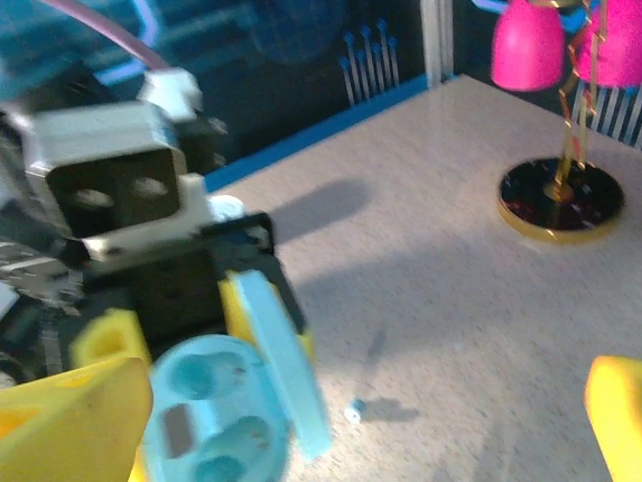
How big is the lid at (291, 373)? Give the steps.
True size ≈ 5.4 cm
Opposite edges: (249, 272), (324, 451)
Size in pixels = sqrt((324 - 249)^2 + (451 - 272)^2) = 194 px
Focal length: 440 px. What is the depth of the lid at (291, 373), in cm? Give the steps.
Depth = focal length * true size / size in pixels = 440 * 5.4 / 194 = 12.2 cm
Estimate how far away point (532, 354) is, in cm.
43.7
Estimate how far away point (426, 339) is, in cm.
47.0
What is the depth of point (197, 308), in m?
0.198
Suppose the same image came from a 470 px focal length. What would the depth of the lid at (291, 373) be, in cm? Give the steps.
Depth = focal length * true size / size in pixels = 470 * 5.4 / 194 = 13.1 cm
